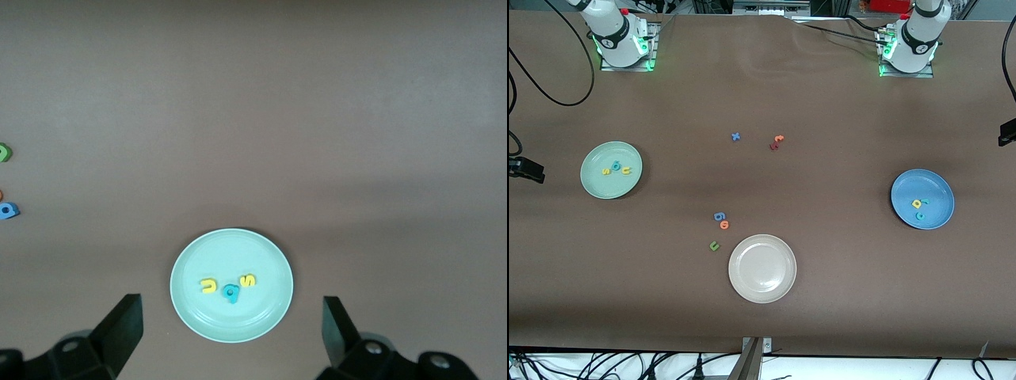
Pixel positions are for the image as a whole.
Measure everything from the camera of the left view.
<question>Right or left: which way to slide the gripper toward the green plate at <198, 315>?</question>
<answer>Left.</answer>
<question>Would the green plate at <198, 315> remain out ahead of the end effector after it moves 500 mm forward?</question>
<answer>No.</answer>
